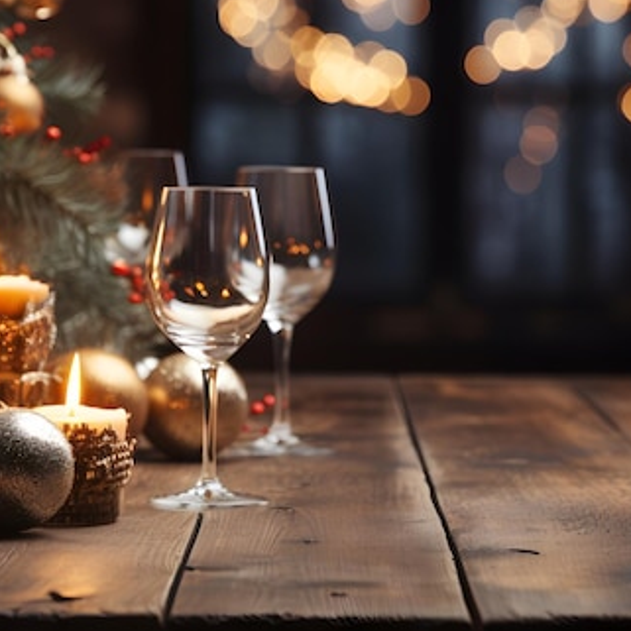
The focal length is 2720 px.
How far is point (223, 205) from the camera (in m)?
1.693
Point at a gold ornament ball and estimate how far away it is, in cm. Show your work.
Pixel: (187, 407)
Opposite edges: (150, 411), (246, 401)
Size in pixels = √((246 − 150)² + (411 − 401)²) = 97 px
Physical size ≈ 6.9 cm
Depth = focal length × physical size / size in pixels = 2720 × 6.9 / 97 = 193.5 cm
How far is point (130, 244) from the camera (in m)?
2.082
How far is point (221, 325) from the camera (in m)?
1.696
